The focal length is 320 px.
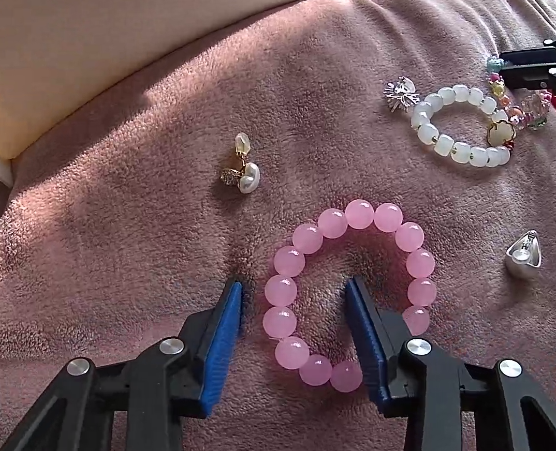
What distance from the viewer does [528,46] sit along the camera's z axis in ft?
0.61

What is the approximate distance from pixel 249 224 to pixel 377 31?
6.14 inches

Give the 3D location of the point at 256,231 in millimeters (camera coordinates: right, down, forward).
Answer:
(-8, 2, 124)

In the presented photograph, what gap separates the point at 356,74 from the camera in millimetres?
157

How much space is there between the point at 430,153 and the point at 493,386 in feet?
0.36

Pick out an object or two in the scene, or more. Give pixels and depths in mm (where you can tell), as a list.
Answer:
- pink bead bracelet (385, 215)
- silver flower charm (401, 93): 150 mm
- pearl earring (243, 168): 133 mm
- silver heart pendant (524, 256): 112 mm

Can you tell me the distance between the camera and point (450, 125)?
145mm

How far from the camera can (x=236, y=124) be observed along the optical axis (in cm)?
14.2

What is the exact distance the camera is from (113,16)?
117mm

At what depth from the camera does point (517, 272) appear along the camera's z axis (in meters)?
0.11

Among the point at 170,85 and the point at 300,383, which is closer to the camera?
the point at 300,383

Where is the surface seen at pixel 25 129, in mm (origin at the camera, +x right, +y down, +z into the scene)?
(-142, -51, 130)

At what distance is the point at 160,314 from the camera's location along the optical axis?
0.11 m

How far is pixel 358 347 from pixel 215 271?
0.06 m

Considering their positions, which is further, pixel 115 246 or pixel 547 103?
pixel 547 103

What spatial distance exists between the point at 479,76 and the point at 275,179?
0.15 metres

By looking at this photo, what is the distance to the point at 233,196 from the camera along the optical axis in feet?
0.43

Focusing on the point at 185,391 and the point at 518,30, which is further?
the point at 518,30
